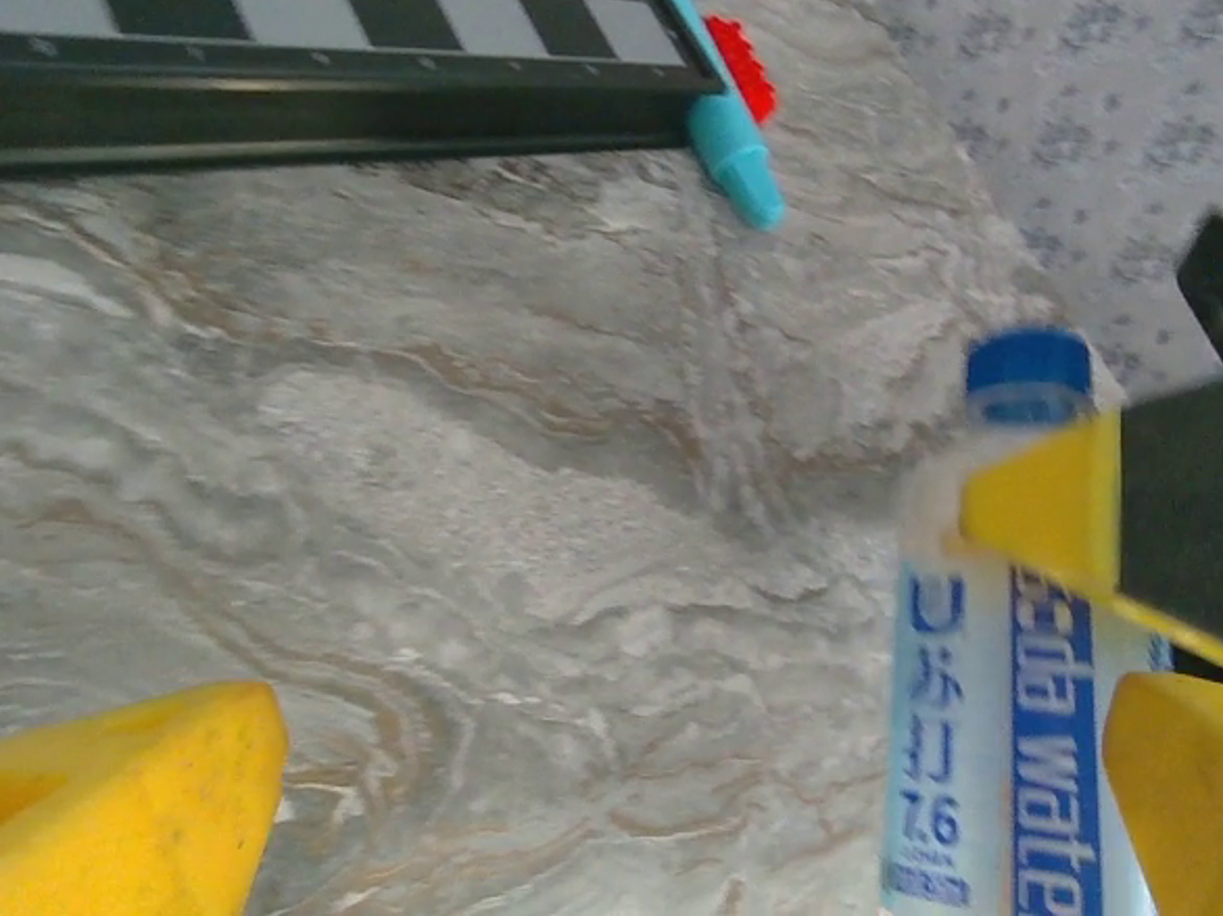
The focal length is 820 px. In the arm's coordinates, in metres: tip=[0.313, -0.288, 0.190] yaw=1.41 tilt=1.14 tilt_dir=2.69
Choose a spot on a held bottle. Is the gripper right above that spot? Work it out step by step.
Held bottle: at (1002, 708)
Where the gripper would land: (354, 866)
Offset right in the image ≈ 0.094 m
Offset up in the image ≈ 0.022 m
Image right, in the arm's axes = (cos(yaw), sin(yaw)) = (cos(1.41), sin(1.41)) = (0.160, 0.987)
Image up, in the arm's axes = (-sin(yaw), cos(yaw)) = (-0.987, 0.160)
Move = offset right × image right + offset up × image up = 0.094 × (0.160, 0.987) + 0.022 × (-0.987, 0.160) = (-0.007, 0.096) m
Goal = tip + move = (0.313, -0.288) + (-0.007, 0.096) = (0.306, -0.192) m
Distance to move = √((-0.007)² + 0.096²) = 0.096 m
Lined up (within 0.02 m)? 0.096 ≥ 0.02, so no
